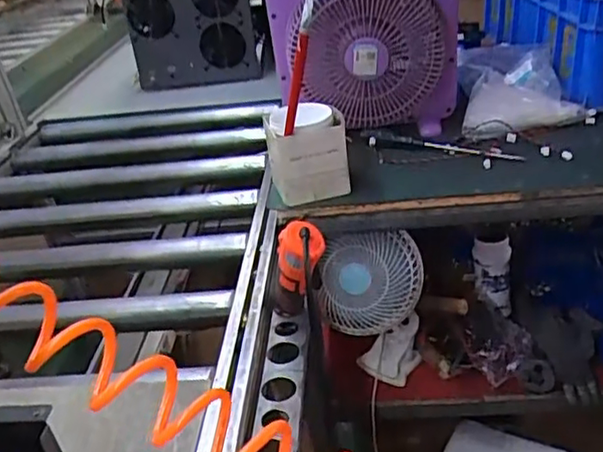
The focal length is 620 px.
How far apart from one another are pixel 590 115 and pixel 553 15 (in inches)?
7.15

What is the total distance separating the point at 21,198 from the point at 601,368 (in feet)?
3.705

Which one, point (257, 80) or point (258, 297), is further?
point (257, 80)

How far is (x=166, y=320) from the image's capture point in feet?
2.740

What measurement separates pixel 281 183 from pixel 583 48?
0.558 metres

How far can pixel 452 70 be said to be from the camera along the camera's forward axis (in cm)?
104.7

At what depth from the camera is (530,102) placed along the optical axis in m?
1.046

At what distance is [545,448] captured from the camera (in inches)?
45.69

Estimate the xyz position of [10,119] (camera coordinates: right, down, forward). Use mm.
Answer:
(-612, -224, 1328)

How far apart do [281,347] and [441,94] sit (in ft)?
1.752

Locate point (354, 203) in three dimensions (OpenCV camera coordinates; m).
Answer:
(0.077, -0.033, 0.902)

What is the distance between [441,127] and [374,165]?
19.3cm

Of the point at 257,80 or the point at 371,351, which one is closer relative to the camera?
the point at 371,351

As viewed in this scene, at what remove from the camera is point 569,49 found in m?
1.061

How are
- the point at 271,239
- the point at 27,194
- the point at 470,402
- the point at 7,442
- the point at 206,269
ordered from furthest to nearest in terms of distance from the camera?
the point at 27,194 > the point at 470,402 > the point at 206,269 > the point at 271,239 > the point at 7,442

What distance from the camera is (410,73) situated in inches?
38.80

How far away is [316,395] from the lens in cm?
112.3

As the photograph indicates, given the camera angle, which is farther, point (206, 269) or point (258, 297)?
point (206, 269)

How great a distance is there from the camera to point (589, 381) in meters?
1.056

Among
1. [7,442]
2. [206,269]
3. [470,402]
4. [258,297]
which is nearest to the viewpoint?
[7,442]

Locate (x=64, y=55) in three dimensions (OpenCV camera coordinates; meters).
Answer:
(-0.653, -0.470, 1.737)

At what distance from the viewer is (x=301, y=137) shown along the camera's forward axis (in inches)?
33.07

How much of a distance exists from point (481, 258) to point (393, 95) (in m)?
0.389
